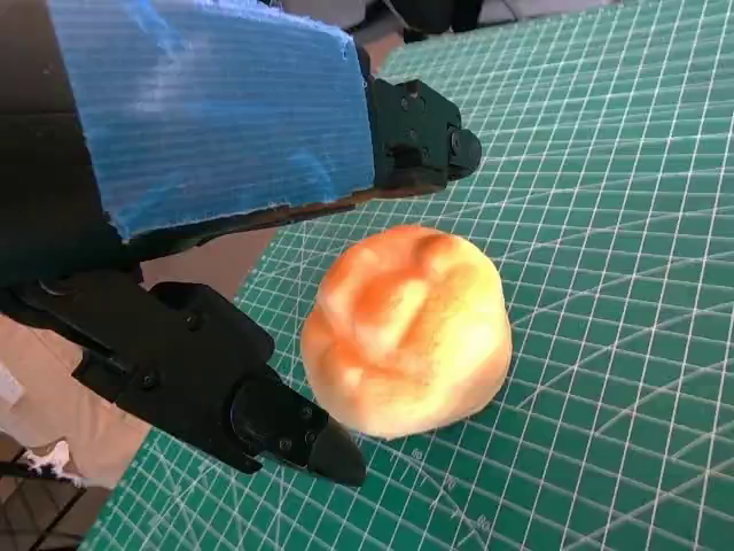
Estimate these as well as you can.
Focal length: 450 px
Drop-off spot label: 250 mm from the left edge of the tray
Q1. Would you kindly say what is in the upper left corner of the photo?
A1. It is a black part of the gripper with a piece of blue tape or film on it.

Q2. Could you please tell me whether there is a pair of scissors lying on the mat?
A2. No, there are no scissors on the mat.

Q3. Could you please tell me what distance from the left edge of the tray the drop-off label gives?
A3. The label gives 250 mm from the left edge of the tray.

Q4. Distance from camera: which is greater, the spot at (603, 90) or the spot at (569, 419)?
A4. the spot at (603, 90)

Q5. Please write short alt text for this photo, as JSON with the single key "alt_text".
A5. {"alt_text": "A black robotic gripper reaching toward a round, golden bun-like object on a green cutting mat with white grid lines."}

